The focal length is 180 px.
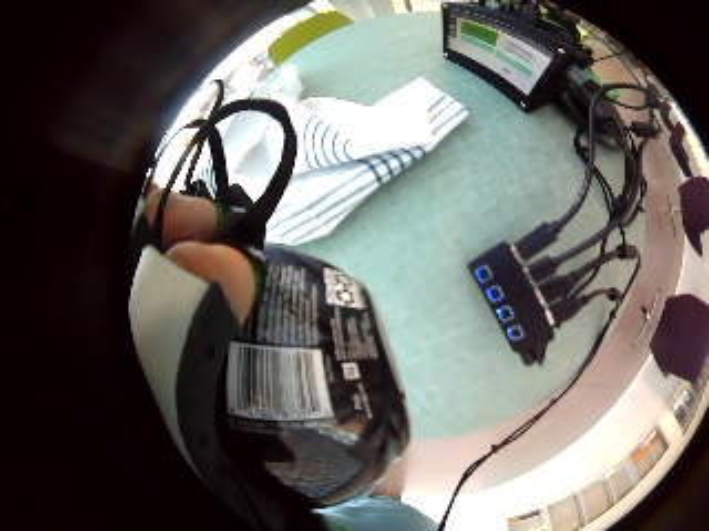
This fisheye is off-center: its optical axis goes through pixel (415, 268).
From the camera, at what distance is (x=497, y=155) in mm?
137

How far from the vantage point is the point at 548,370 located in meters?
0.160

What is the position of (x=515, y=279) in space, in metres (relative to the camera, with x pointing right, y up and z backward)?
(0.073, -0.009, -0.120)

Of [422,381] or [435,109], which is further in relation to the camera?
[422,381]

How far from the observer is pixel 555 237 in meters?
0.105

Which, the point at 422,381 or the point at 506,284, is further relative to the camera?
the point at 422,381

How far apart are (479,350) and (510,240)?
0.113 metres

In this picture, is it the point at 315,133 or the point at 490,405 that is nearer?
the point at 315,133

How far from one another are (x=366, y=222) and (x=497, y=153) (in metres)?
0.141

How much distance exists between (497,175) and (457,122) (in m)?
0.062

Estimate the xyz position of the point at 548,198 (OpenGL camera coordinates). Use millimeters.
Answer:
(128, 67, -135)

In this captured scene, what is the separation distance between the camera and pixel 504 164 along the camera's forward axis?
13.8cm

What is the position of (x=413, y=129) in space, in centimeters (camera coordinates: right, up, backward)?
(-0.2, 10.6, -11.2)

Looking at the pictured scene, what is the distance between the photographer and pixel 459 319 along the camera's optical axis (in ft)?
0.539

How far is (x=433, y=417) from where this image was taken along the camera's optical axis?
0.187 m

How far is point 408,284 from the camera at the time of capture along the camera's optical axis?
16.7 cm

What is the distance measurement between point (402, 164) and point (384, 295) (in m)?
0.120

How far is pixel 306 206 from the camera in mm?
133

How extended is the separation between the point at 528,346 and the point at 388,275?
138mm

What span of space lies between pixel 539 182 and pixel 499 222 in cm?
6.2

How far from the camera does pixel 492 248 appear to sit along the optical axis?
0.130 m
